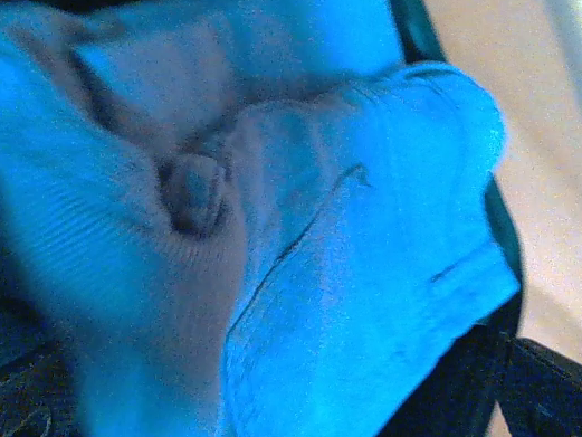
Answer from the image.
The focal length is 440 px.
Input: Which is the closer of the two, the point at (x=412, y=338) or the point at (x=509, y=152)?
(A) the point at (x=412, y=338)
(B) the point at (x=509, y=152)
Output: (A) the point at (x=412, y=338)
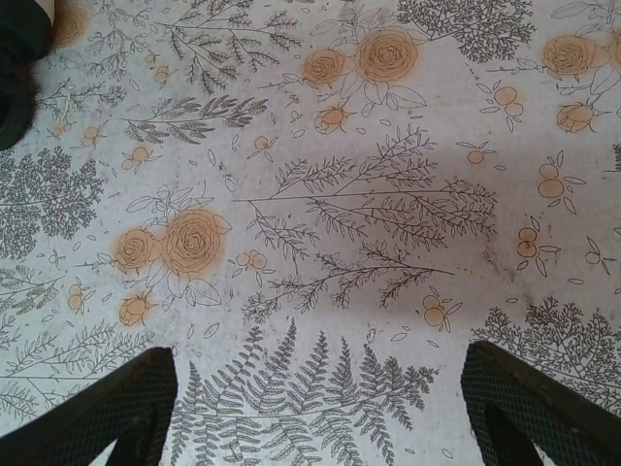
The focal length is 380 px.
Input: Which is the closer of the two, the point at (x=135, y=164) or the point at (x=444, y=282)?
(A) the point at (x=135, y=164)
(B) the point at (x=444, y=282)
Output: (B) the point at (x=444, y=282)
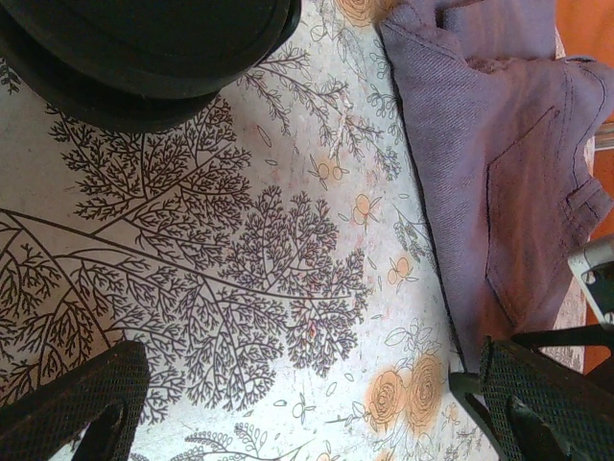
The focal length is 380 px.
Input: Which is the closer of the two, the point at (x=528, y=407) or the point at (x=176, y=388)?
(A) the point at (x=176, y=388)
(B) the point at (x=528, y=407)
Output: (B) the point at (x=528, y=407)
